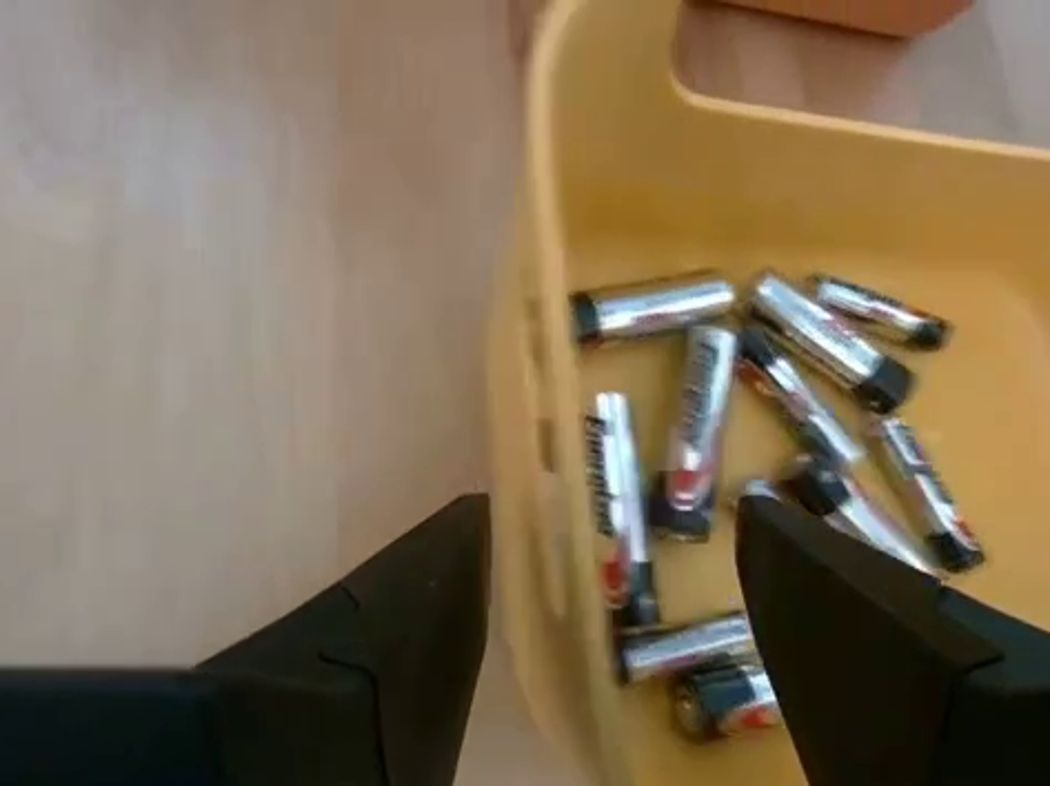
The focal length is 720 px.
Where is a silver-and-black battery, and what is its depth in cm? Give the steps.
Position in the image: (687, 485)
Edge pixels: (676, 537), (707, 326)
Apparent size = sqrt((707 - 676)**2 + (537 - 326)**2) = 213 px
Real size ~ 5.2 cm
Distance from the camera = focal length * real size / apparent size = 720 * 5.2 / 213 = 17.6 cm
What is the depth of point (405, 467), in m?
0.158
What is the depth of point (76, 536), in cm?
13.4
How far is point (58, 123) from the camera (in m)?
0.154
